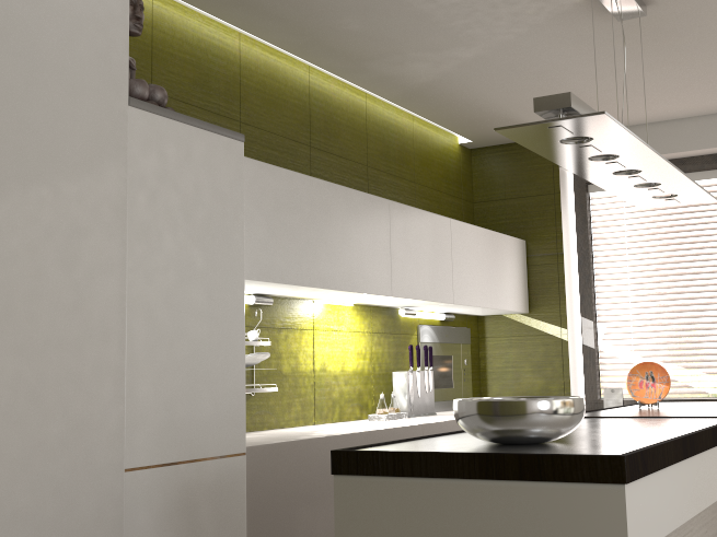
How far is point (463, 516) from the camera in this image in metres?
2.02

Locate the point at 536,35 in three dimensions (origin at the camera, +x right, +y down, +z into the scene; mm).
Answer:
(736, -962, 3964)

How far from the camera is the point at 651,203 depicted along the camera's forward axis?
4095mm

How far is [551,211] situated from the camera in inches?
224

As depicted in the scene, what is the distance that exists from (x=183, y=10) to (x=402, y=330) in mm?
2079

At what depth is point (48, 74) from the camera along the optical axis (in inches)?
96.6

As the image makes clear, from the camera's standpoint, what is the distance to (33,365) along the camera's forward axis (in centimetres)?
235

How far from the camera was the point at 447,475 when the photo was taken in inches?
80.3

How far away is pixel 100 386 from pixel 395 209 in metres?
2.07

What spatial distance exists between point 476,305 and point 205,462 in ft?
8.01

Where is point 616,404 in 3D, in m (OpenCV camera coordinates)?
(1.45, 0.76, 5.43)

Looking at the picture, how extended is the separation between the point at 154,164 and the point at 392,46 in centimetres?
161

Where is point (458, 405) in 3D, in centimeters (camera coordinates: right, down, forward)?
(23, 32, 227)

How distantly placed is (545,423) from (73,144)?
137 cm

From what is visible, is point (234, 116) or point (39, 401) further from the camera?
point (234, 116)

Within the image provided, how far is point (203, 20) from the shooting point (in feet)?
12.4

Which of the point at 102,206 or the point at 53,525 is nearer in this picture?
the point at 53,525

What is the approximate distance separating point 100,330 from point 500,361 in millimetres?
3599

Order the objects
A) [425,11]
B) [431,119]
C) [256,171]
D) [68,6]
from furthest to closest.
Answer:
[431,119]
[425,11]
[256,171]
[68,6]

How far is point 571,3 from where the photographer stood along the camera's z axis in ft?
11.9

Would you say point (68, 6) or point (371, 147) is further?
point (371, 147)

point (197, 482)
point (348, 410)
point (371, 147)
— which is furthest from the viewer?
point (371, 147)

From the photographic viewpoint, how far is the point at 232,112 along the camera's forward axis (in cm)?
389
